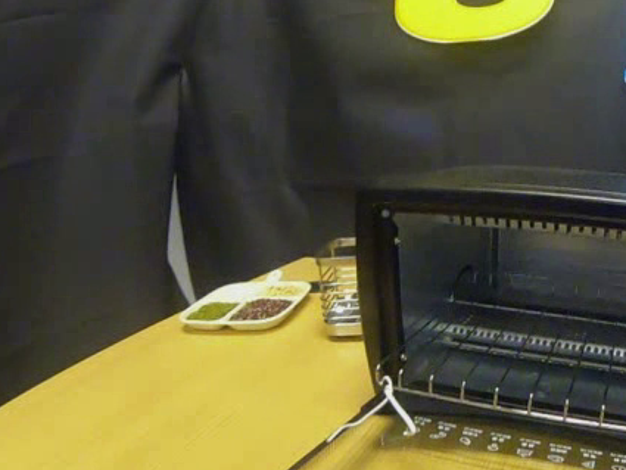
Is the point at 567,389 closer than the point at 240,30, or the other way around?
the point at 567,389

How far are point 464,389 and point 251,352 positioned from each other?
0.258 m

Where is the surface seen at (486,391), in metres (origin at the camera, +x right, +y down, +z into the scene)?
(0.113, 0.119, 0.290)

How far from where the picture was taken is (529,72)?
25.08 inches

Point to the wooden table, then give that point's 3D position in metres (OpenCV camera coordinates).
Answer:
(148, 466), at (-0.149, 0.187, 0.332)

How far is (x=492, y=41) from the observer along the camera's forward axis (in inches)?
26.03

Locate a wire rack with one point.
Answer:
[561,370]

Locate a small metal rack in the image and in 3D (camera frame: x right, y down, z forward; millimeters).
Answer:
[342, 290], at (30, 65, 490)

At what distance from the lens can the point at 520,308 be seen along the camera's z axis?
16.52 inches

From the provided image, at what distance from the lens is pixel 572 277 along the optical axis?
1.345 ft

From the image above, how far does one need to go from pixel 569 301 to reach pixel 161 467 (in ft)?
1.328

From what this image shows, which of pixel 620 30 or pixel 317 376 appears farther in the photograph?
pixel 620 30

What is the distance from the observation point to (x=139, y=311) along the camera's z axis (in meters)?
0.945

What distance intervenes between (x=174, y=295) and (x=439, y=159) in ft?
2.064

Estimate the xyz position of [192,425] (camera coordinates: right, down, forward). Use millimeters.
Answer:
(-115, 171, 380)

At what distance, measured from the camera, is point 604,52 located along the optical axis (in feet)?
1.876

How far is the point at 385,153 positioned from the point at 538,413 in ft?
1.943

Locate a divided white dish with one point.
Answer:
(246, 307)

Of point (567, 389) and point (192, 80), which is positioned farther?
point (192, 80)

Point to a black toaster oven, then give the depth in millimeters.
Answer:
(622, 302), 379 millimeters

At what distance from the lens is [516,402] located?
26.8cm

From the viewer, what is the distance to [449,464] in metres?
0.262
